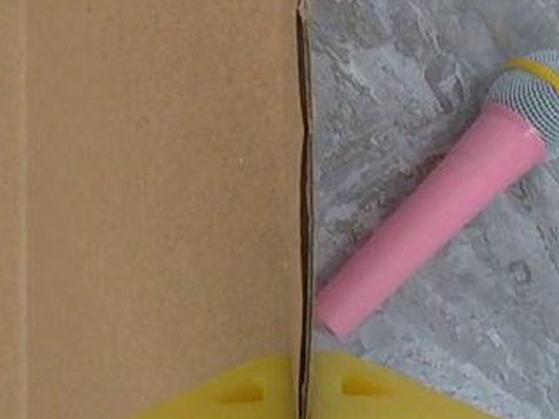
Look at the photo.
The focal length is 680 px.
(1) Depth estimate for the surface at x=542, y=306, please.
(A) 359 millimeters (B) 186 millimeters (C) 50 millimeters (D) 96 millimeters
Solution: A
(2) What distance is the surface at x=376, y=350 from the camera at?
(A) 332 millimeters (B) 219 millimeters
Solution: A
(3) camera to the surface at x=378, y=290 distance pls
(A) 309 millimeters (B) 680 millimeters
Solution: A
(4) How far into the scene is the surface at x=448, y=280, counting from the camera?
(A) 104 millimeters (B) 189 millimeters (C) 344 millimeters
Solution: C
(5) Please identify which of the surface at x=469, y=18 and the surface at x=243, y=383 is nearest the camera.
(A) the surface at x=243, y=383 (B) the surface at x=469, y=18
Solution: A
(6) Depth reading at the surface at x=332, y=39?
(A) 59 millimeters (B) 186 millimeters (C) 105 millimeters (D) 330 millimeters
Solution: D
